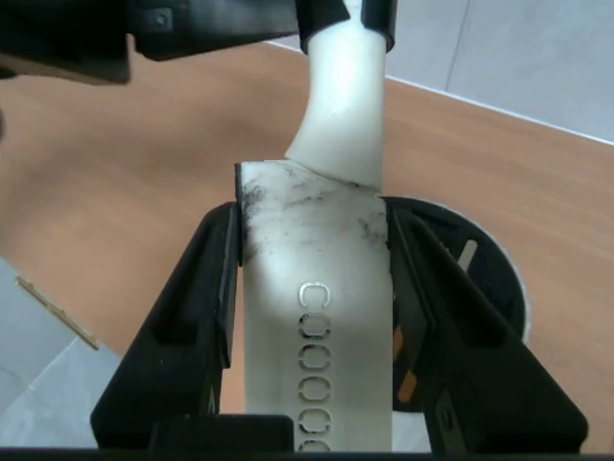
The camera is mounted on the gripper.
Query: Is distance camera to the point at (443, 297) smaller than 5 centimetres? Yes or no?
Result: no
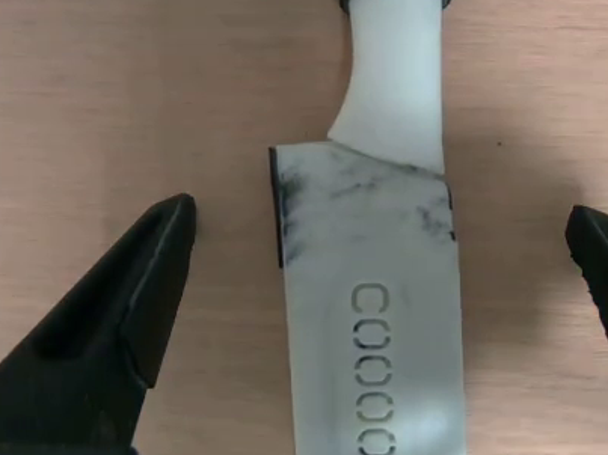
Query: Is distance camera to the point at (157, 178) smaller than 19 centimetres? Yes or no?
Result: yes
